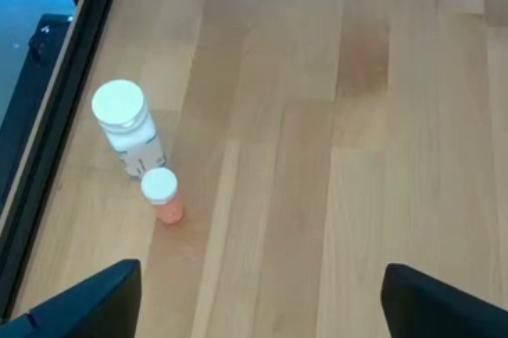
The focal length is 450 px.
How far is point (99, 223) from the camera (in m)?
0.385
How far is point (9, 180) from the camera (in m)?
0.796
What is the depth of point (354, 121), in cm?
41.0
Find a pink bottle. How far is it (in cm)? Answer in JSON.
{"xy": [158, 179], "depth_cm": 32.9}
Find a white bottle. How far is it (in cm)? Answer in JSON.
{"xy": [122, 112], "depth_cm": 32.7}
